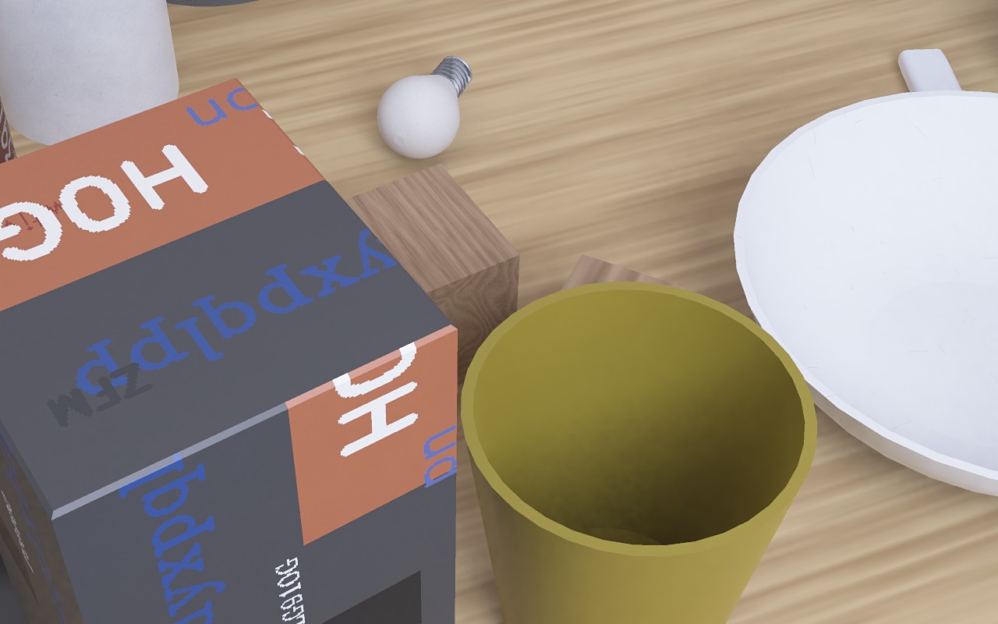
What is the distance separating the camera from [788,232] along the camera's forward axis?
0.511 m

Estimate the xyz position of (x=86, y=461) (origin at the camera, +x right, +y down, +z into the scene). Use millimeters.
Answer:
(-61, 22, 224)

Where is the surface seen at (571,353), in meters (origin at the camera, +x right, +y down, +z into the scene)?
(0.020, 0.011, 0.408)

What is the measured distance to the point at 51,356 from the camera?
0.238m

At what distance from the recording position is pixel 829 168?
52.3cm

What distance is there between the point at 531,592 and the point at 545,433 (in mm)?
56

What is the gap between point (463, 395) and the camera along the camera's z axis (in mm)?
371

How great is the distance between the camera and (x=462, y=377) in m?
0.494

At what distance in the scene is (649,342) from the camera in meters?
0.408

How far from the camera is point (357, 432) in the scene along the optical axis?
247 mm

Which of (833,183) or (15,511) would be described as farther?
(833,183)

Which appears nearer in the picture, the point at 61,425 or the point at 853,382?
the point at 61,425

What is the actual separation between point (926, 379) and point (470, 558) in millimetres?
164

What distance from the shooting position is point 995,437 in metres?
0.481

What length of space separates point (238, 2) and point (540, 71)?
0.434ft

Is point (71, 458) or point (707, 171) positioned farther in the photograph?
point (707, 171)

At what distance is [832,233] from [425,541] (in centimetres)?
28.3
